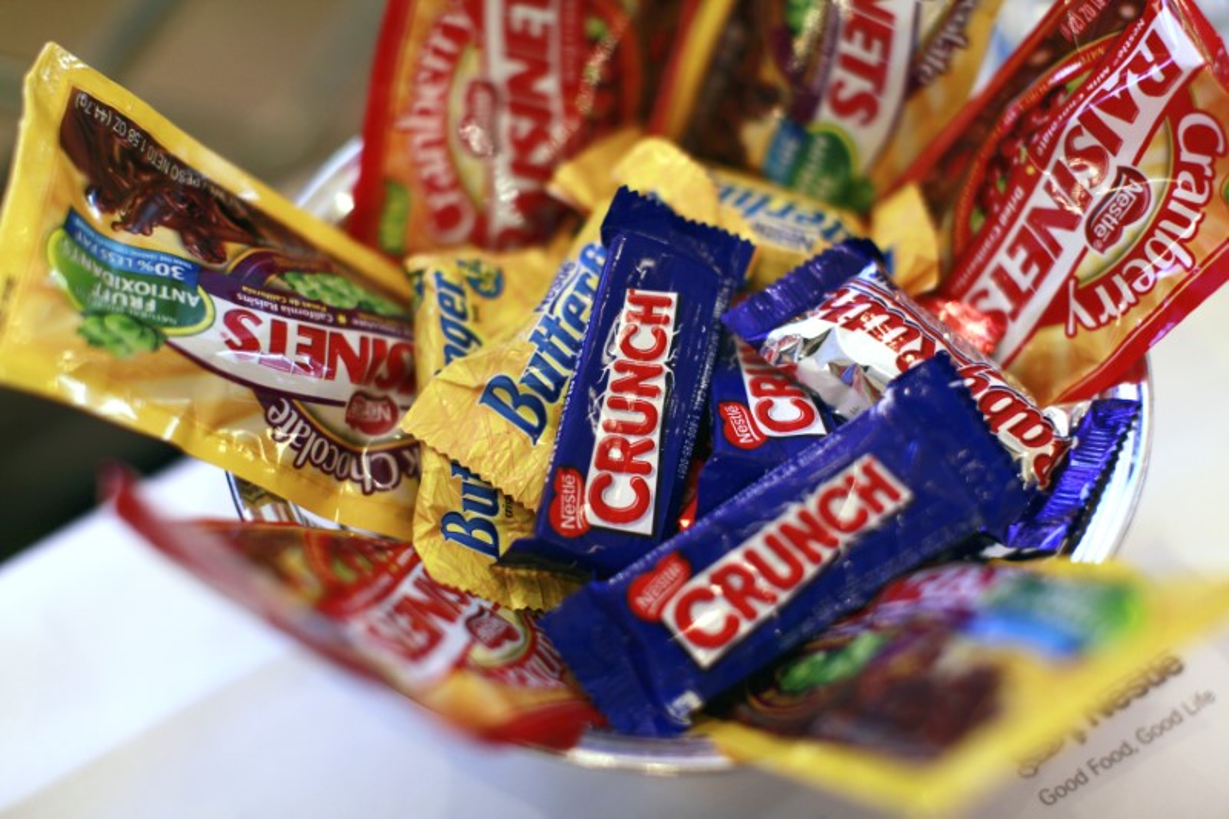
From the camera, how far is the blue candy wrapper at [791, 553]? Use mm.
roughly 242 mm

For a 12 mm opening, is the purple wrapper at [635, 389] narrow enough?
no

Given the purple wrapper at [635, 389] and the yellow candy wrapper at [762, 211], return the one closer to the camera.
the purple wrapper

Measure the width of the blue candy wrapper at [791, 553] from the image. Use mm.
roughly 29 mm

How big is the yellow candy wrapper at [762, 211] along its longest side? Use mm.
roughly 90 mm

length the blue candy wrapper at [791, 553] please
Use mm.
roughly 89 mm

